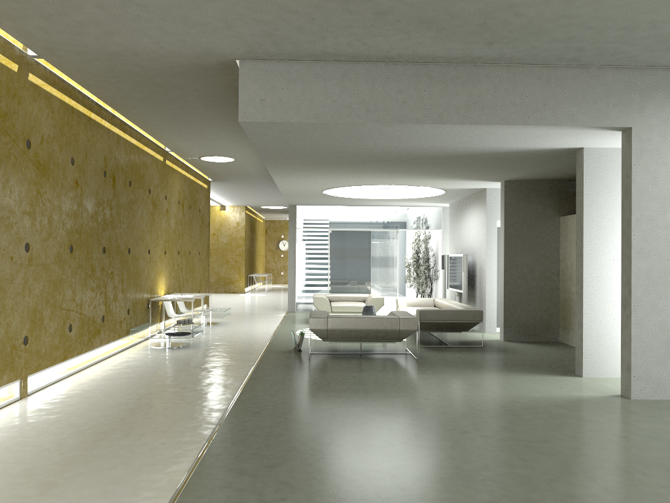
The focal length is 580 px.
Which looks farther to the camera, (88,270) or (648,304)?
(88,270)

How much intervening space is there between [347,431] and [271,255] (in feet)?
83.2

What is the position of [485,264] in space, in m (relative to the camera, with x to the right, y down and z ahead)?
(2.81, 0.25, 10.83)

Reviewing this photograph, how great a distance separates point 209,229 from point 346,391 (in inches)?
378

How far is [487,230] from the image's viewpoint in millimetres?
10816

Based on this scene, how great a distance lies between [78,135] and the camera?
677 centimetres

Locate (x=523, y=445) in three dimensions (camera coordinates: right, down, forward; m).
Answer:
(1.40, 1.43, 4.29)

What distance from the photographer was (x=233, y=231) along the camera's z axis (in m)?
21.8

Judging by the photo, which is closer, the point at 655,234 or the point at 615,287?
the point at 655,234

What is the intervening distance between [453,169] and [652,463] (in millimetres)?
5370

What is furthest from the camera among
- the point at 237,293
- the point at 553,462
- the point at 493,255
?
the point at 237,293

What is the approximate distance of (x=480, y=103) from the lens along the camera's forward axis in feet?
18.8

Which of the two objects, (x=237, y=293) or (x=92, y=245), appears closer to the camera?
(x=92, y=245)

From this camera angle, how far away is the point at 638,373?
5.74m

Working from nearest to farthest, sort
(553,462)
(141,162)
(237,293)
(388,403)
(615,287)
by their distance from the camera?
(553,462) → (388,403) → (615,287) → (141,162) → (237,293)

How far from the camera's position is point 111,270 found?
7.89 meters

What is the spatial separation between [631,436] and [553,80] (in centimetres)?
337

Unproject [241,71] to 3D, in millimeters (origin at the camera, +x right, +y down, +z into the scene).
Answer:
(-912, -1764, 5679)

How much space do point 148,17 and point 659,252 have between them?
17.1 feet

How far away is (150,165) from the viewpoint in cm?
967

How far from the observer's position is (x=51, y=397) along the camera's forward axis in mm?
5635

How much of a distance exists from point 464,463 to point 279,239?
26.2 m

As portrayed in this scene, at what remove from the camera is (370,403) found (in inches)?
217
